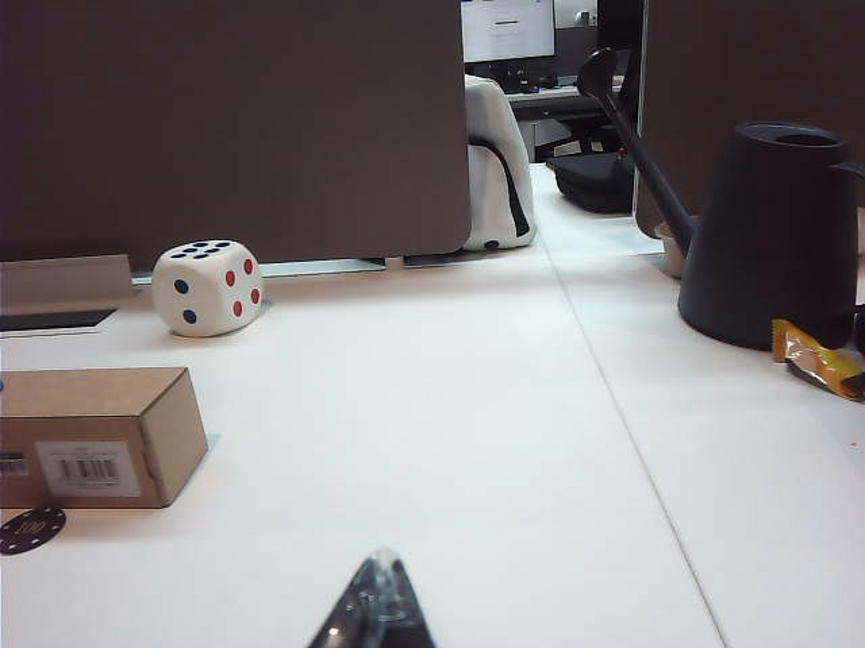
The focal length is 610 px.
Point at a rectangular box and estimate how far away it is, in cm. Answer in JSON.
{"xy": [91, 438], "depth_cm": 37.0}
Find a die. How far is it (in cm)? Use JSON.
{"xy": [206, 286], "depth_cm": 60.6}
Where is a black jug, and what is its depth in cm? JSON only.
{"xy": [771, 250], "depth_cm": 49.9}
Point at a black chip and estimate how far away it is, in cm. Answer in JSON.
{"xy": [34, 527], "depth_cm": 37.5}
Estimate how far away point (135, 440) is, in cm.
36.8
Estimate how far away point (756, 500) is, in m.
0.357
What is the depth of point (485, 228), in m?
0.791
